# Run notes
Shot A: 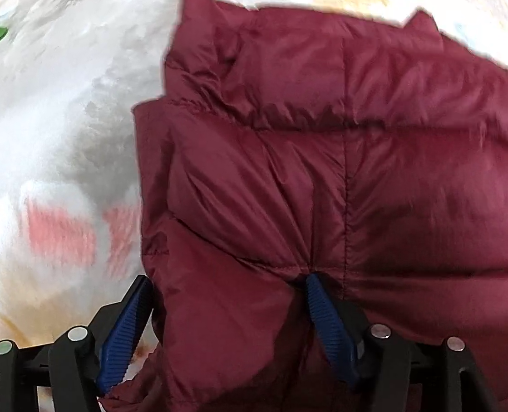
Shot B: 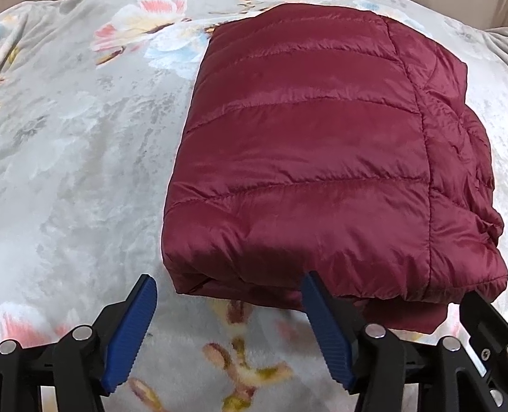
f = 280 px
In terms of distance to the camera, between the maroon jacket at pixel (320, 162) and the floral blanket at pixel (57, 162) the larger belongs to the floral blanket.
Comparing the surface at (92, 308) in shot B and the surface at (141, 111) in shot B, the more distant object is the surface at (141, 111) in shot B.
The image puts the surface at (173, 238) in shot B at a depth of 0.157 metres.
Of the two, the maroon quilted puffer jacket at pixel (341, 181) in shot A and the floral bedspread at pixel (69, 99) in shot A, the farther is the floral bedspread.
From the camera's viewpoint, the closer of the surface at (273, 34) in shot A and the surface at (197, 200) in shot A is the surface at (197, 200) in shot A.
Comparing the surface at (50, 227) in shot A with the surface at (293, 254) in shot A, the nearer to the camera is the surface at (293, 254) in shot A.
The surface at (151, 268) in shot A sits 0.116 metres from the camera.
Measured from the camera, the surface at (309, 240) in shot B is 0.134 metres away.
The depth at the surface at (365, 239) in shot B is 0.132 metres.
